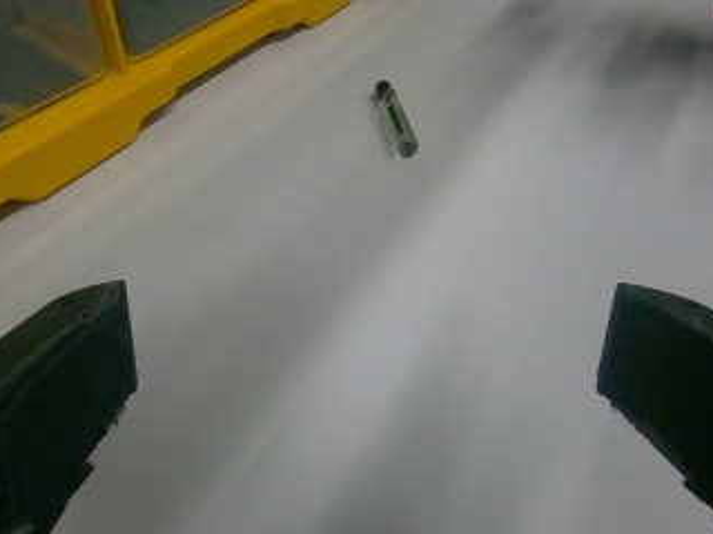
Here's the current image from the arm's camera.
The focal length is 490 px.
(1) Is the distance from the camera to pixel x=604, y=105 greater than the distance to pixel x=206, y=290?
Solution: yes
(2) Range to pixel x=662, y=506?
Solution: roughly 0.147 m
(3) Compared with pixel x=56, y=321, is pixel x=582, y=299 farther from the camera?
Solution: yes
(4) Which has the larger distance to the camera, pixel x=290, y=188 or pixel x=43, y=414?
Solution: pixel x=290, y=188
